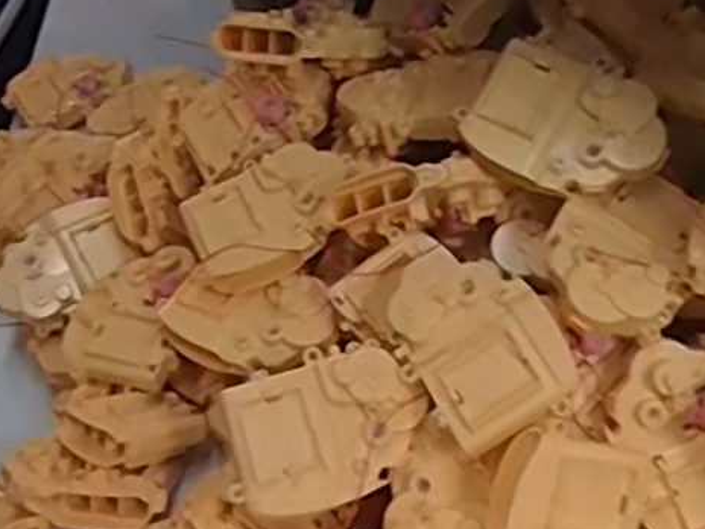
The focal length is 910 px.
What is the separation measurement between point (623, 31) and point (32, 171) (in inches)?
14.93

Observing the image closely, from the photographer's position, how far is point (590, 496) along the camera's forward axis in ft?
1.350

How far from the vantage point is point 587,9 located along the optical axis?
474 millimetres

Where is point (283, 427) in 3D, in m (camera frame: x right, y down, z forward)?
(-0.033, 0.078, 0.438)

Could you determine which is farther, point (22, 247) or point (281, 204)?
point (22, 247)

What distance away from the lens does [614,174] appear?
44.0 centimetres

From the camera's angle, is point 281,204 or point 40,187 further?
point 40,187

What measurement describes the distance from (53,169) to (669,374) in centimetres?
40.6

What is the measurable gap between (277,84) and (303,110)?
2.3 centimetres

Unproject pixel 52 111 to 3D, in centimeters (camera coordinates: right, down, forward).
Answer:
(-24.3, -12.4, 73.5)

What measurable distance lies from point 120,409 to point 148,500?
0.054m

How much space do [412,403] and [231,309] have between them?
0.127 metres

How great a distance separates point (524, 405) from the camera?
1.350 ft

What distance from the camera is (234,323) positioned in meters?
0.510

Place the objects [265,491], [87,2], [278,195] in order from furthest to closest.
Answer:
1. [87,2]
2. [278,195]
3. [265,491]

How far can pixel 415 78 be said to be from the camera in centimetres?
53.1

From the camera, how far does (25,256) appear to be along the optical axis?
579 millimetres

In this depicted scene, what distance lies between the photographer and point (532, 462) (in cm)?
40.4

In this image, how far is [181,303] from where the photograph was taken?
1.702 feet

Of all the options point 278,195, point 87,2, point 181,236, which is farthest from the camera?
point 87,2

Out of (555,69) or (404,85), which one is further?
(404,85)

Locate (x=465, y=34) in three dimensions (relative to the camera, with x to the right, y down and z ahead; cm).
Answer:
(6.6, -13.5, 52.7)

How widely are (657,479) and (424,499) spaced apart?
0.368 ft
